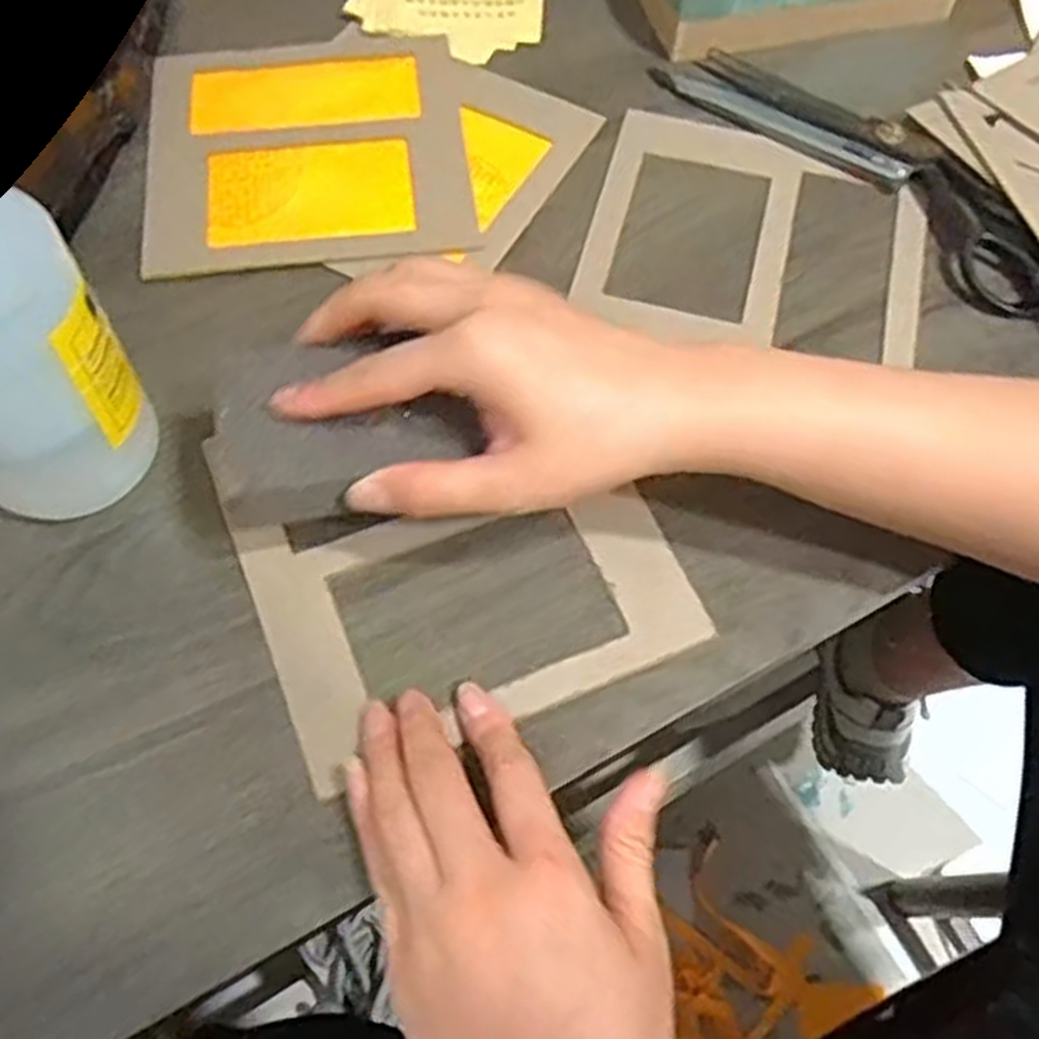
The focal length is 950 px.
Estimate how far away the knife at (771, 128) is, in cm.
53.0
